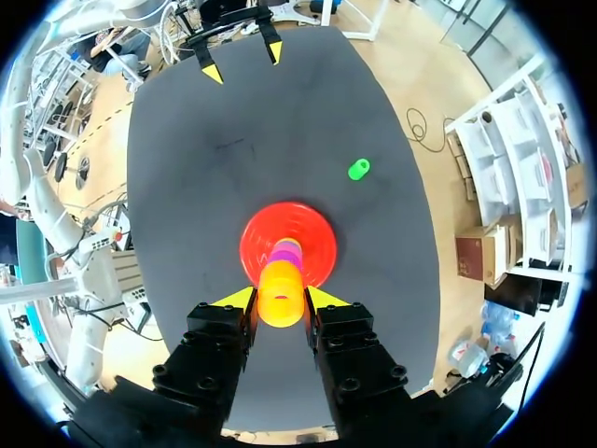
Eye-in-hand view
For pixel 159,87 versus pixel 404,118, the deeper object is pixel 404,118.
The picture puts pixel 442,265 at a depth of 40.1 in.
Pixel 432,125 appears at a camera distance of 41.5 in.
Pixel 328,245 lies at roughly 13.1 in from the camera.
